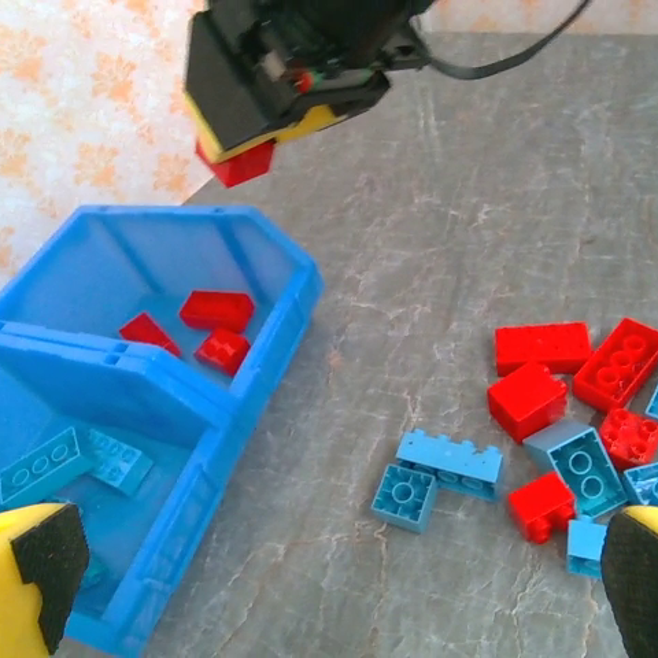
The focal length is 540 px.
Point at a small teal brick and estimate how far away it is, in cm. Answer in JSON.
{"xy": [47, 469], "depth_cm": 39.6}
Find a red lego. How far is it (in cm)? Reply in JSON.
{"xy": [607, 383], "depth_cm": 34.7}
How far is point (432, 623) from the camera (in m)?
0.306
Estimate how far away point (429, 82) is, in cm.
70.7
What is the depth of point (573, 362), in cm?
37.3
